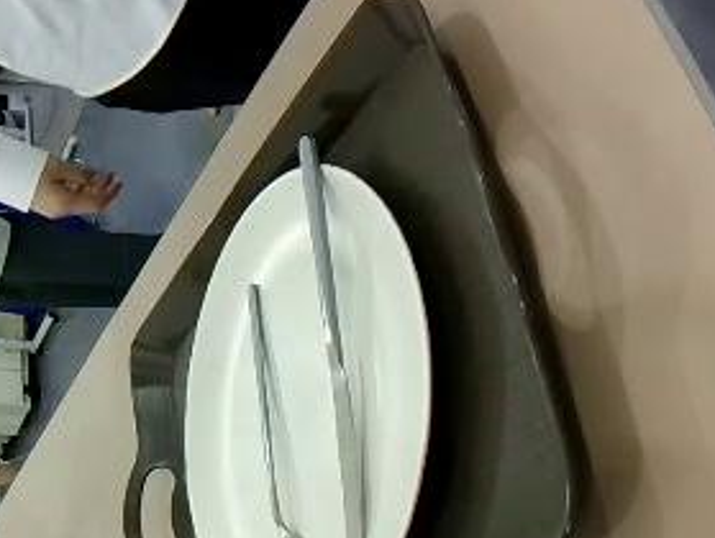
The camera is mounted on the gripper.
* **sensor-to-plate @ (385, 334) distance:** 17.1 inches
* **camera depth of the surface at (8, 365):** 172.5 inches
* **the surface at (403, 477) depth estimate:** 15.6 inches
* **point-to-point distance the surface at (526, 116)–the plate @ (385, 334):** 4.7 inches
